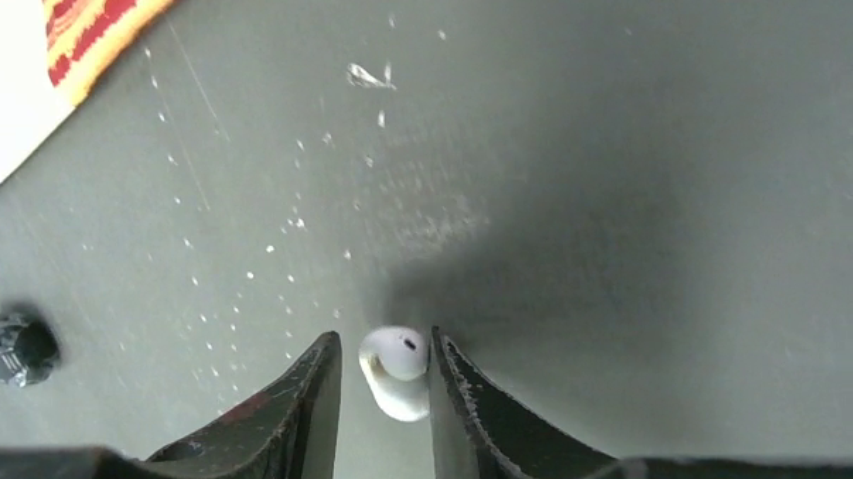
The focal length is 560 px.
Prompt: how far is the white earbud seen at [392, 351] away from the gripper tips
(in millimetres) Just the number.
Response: 3

